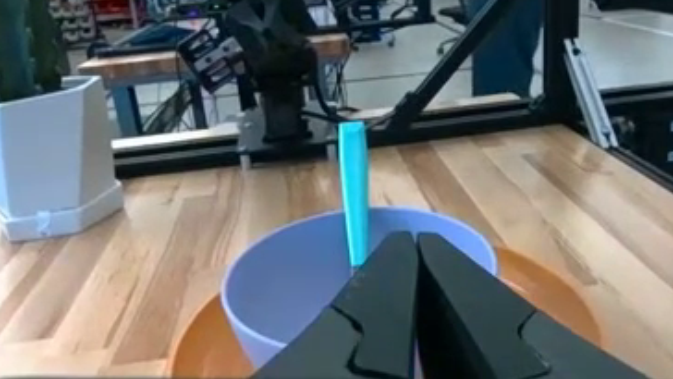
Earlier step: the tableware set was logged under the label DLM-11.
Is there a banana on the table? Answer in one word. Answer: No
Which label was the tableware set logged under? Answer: The tableware set was logged under DLM-11.
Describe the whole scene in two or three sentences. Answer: A dark gripper reaches over a light purple bowl that sits on an orange plate on a wooden tabletop, with a turquoise handle sticking up from the bowl. A white planter with a green plant stands to the left. Behind the table edge are black frame bars, a dark mechanical device and a cluttered workspace.
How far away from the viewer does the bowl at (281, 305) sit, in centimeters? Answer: 37.2 cm.
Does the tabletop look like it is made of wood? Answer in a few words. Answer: Yes, it looks like wood.
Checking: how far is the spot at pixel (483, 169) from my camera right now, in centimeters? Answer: About 67.8 cm from the camera.
